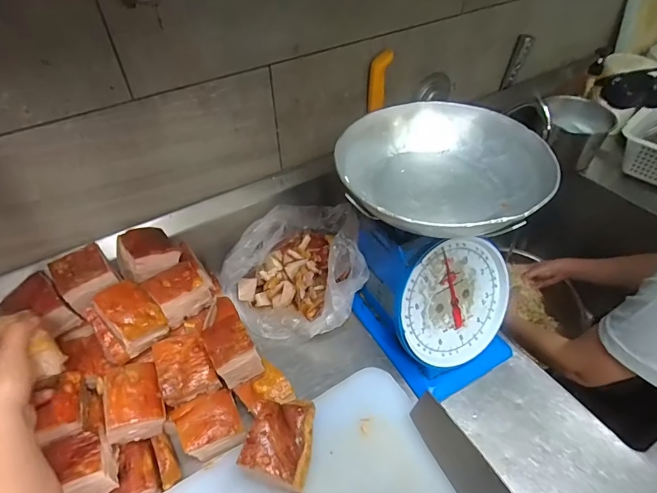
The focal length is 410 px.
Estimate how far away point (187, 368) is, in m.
0.533
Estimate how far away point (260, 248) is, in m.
0.641
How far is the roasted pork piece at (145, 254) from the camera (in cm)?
61.1
